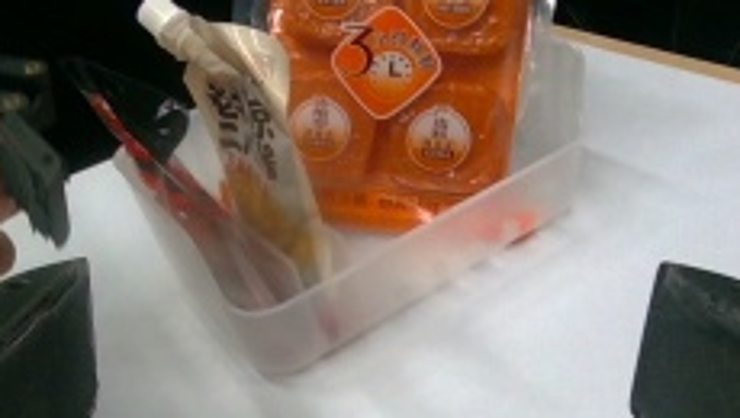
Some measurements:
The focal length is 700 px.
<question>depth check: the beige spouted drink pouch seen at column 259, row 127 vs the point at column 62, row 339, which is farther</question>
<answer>That's the beige spouted drink pouch seen at column 259, row 127.</answer>
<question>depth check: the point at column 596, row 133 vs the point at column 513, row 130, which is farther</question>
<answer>That's the point at column 596, row 133.</answer>
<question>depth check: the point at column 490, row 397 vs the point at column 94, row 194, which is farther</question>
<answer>That's the point at column 94, row 194.</answer>
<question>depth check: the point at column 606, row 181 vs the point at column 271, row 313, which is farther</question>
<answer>That's the point at column 606, row 181.</answer>
